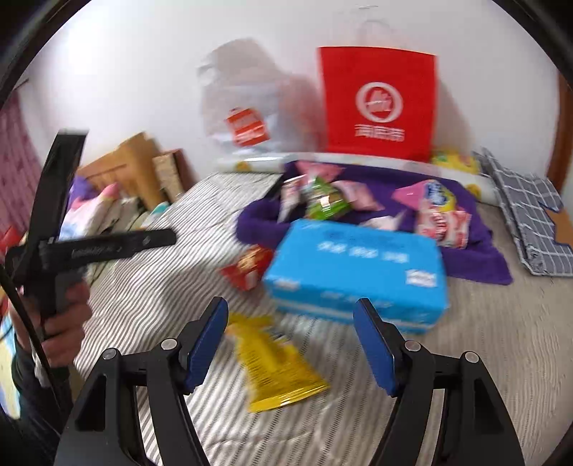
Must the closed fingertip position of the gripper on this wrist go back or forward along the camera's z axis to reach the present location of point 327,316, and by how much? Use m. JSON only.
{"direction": "forward", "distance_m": 0.067}

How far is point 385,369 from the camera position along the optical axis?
0.218ft

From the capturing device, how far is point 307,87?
1.465 feet

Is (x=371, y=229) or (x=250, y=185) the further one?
(x=250, y=185)

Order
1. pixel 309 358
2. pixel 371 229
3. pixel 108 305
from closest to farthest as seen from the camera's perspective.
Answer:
1. pixel 309 358
2. pixel 371 229
3. pixel 108 305

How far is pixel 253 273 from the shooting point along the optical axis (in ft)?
0.755

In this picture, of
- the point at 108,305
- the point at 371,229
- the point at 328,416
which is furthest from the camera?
the point at 108,305

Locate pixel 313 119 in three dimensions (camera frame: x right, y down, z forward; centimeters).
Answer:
(5.3, -29.7, 46.5)

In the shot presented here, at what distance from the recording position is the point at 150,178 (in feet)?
2.514

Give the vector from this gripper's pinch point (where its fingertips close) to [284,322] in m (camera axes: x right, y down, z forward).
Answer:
(-0.008, 0.041, 0.078)

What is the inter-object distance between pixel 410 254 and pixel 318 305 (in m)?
0.093

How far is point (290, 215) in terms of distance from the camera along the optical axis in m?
0.302

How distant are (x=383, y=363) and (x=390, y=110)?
0.432m

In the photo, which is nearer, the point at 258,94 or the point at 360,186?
the point at 360,186

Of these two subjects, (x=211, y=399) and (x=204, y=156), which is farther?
(x=204, y=156)

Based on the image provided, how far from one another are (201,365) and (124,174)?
1137 mm

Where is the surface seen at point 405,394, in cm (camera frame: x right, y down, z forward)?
(3.4, 4.5, 4.8)

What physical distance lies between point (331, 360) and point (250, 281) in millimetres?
114

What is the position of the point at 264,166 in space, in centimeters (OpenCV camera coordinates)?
(-5.8, -16.6, 45.3)

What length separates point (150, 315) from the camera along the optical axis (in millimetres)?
225

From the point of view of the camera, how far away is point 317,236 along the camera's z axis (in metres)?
0.207

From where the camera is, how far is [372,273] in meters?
0.168

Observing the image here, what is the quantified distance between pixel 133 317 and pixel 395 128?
1.771ft

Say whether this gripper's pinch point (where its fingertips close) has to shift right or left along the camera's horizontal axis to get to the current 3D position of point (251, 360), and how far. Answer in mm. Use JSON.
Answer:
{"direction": "left", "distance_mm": 29}

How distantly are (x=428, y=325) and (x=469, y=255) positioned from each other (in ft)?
0.353

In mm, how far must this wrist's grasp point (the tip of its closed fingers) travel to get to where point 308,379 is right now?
63

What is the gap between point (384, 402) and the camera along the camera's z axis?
136mm
